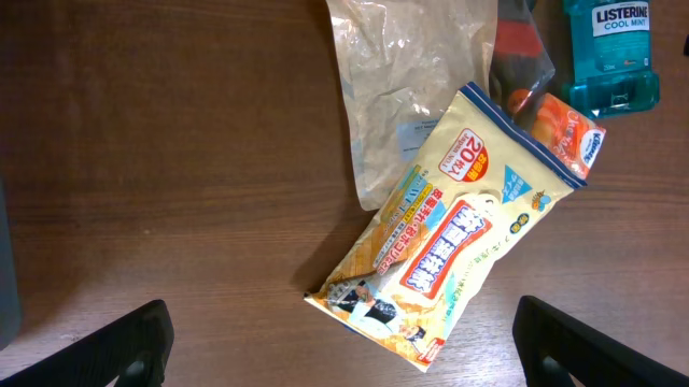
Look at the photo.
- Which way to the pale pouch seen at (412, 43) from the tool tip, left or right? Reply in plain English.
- The side of the gripper that the pale pouch seen at (412, 43) is on is the right.
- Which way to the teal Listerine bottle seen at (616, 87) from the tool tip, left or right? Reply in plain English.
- The side of the gripper that the teal Listerine bottle is on is the right.
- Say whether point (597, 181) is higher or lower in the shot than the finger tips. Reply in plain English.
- Point (597, 181) is higher in the shot.
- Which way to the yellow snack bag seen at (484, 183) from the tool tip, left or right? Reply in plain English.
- The side of the gripper that the yellow snack bag seen at (484, 183) is on is the right.
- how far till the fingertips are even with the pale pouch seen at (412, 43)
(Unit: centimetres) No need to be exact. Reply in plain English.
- The gripper's remaining advance to be level with the pale pouch seen at (412, 43) is 24 cm.
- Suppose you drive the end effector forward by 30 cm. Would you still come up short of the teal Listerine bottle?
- no
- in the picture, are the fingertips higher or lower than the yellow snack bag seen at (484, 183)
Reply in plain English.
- In the picture, the fingertips appear lower than the yellow snack bag seen at (484, 183).
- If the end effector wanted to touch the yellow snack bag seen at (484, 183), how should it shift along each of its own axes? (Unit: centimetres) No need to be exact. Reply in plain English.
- The hand-frame displacement from the fingertips to the yellow snack bag seen at (484, 183) is 11 cm to the right, 4 cm down and 18 cm forward.
